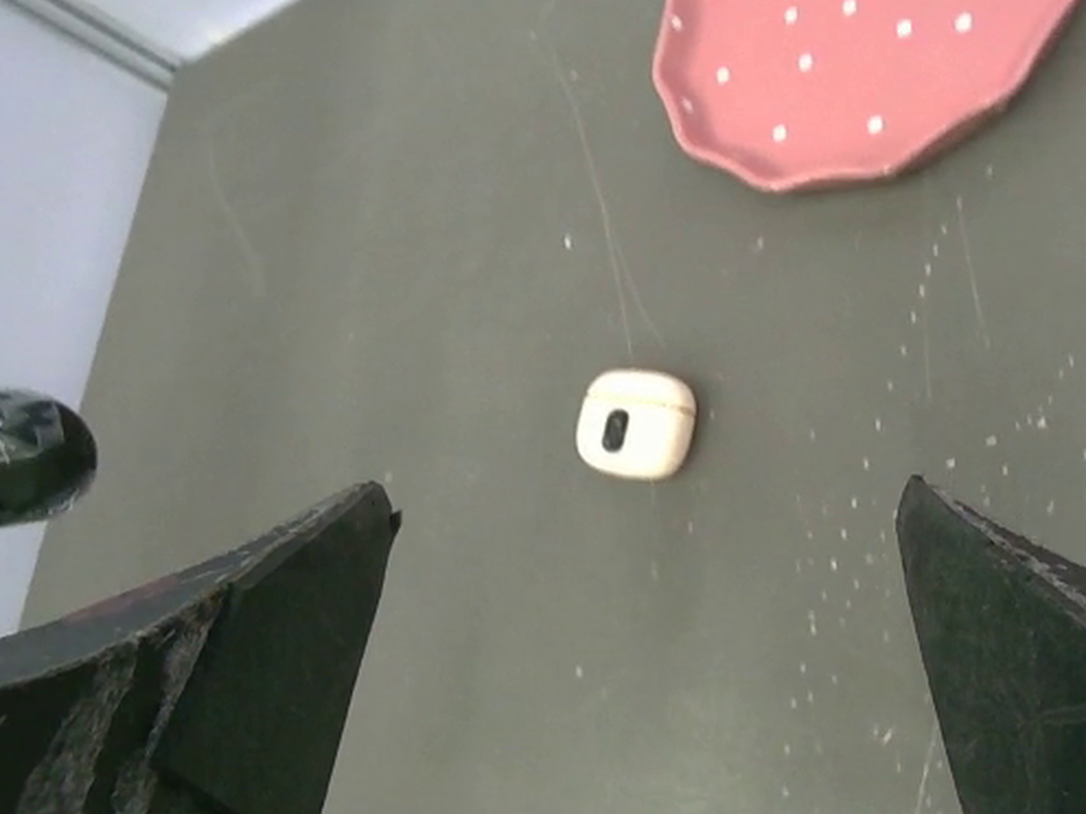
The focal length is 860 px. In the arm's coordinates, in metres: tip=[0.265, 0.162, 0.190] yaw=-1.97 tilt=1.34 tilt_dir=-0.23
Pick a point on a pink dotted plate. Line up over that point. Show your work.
Pink dotted plate: at (868, 1)
Where the gripper would land: (946, 625)
Error right in the image ≈ 0.006 m (measured parallel to the ground, though from here the point appears left of the landing spot)
Error up in the image ≈ 0.260 m
Image right, in the arm's axes = (cos(yaw), sin(yaw)) = (cos(-1.97), sin(-1.97)) = (-0.389, -0.921)
Image up, in the arm's axes = (-sin(yaw), cos(yaw)) = (0.921, -0.389)
Move = error right × image right + error up × image up = 0.006 × (-0.389, -0.921) + 0.260 × (0.921, -0.389) = (0.237, -0.107) m
Goal = tip + move = (0.265, 0.162) + (0.237, -0.107) = (0.502, 0.055) m
Length of the move = √(0.237² + (-0.107)²) = 0.260 m
Lined up before moving (within 0.02 m)? 0.260 ≥ 0.02, so no
